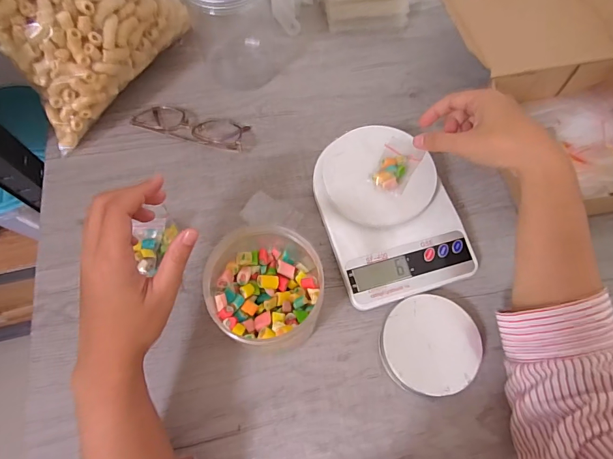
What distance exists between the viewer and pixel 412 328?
0.347 meters

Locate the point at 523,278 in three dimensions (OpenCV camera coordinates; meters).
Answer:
(0.173, 0.039, 0.306)

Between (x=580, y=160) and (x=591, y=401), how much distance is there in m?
0.255

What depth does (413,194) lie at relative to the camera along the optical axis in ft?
1.231

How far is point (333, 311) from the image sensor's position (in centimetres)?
36.6

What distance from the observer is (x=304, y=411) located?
333mm

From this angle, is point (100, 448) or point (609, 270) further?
point (609, 270)

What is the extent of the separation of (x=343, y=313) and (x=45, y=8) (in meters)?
0.402

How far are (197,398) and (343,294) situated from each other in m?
0.161

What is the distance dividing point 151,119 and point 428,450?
44.7 cm

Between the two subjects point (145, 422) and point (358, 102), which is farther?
point (358, 102)

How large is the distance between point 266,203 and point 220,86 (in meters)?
0.177

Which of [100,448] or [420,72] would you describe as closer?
[100,448]

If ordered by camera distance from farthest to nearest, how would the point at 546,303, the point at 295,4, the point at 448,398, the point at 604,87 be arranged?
the point at 295,4 → the point at 604,87 → the point at 448,398 → the point at 546,303

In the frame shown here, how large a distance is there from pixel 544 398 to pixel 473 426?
77 millimetres

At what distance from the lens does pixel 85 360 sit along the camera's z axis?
26.0cm

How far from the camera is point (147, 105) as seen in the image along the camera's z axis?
46.3cm

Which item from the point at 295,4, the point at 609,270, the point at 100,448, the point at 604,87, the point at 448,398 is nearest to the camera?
the point at 100,448

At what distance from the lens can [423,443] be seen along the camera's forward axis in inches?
12.88

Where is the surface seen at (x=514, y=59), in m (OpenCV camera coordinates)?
(0.233, -0.191, 0.430)

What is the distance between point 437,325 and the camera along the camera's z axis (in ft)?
1.140

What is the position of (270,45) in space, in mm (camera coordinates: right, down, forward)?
(-48, -243, 506)

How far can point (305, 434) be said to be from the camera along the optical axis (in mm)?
327
